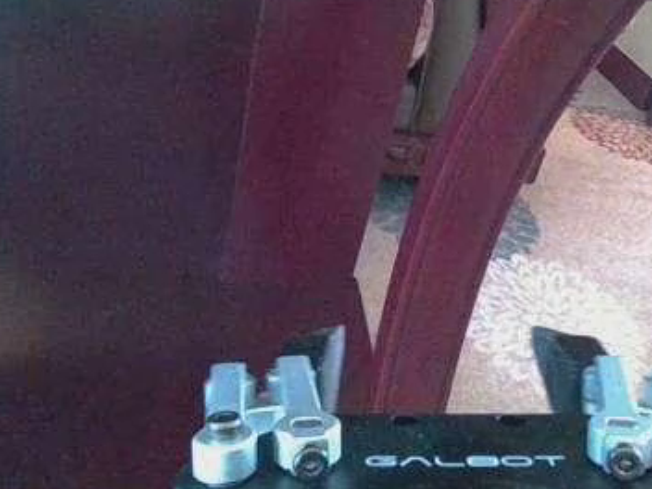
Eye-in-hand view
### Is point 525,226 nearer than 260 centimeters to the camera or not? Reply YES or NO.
YES

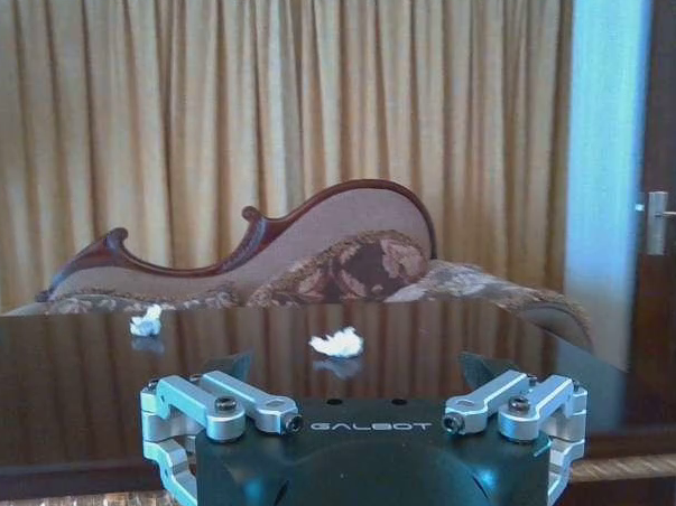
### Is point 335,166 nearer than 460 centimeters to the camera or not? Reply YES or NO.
YES

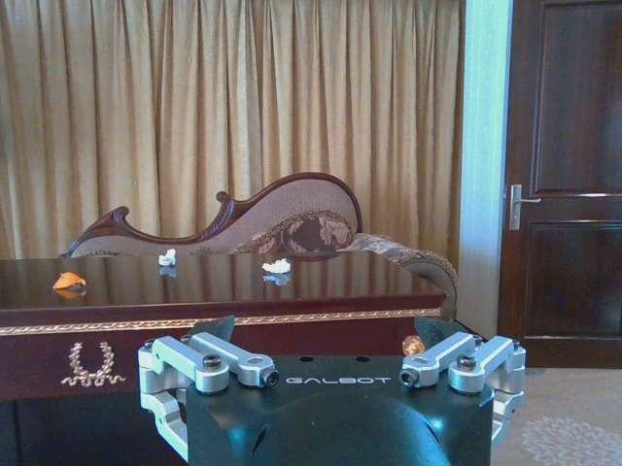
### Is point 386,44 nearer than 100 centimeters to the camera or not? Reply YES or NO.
NO

